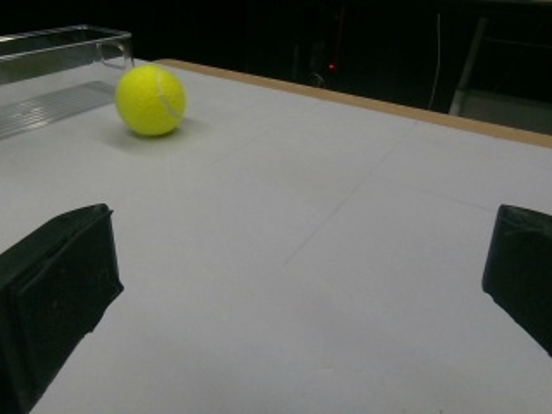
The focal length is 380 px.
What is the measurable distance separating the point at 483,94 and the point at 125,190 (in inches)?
58.16

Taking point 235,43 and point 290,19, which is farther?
point 290,19

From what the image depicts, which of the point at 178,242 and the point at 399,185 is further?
the point at 399,185

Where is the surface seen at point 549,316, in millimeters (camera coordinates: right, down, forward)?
(58, 23, 80)

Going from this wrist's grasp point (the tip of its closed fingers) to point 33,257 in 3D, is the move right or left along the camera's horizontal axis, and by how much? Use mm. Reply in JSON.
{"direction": "left", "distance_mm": 46}

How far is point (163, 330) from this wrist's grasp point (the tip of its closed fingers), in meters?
0.11

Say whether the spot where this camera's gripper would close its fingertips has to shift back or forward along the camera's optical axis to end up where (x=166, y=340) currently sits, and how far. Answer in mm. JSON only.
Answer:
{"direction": "forward", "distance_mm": 65}

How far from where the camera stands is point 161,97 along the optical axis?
0.34m

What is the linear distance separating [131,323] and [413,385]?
135 mm

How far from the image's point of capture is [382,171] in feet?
1.06

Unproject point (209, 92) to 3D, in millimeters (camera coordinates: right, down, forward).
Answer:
(-88, -152, 495)

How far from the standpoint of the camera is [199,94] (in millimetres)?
485

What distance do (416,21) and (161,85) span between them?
53.03 inches

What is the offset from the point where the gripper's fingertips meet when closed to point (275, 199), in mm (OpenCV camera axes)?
(-7, -12, 170)

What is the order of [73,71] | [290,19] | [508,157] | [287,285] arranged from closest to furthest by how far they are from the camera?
[287,285], [508,157], [73,71], [290,19]

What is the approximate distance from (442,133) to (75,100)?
397 mm

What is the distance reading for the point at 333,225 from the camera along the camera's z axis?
258 mm

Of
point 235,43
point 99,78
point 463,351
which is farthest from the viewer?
point 235,43

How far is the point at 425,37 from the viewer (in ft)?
4.54

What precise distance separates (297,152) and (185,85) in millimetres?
251

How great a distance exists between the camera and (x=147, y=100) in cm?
33.7

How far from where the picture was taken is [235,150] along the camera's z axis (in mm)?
350

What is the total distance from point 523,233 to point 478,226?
7.82 inches

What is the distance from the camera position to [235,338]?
180 millimetres

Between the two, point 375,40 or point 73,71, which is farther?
point 375,40

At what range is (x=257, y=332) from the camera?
0.18 m

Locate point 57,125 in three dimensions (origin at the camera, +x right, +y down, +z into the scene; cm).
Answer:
(-23.1, -8.7, 39.0)
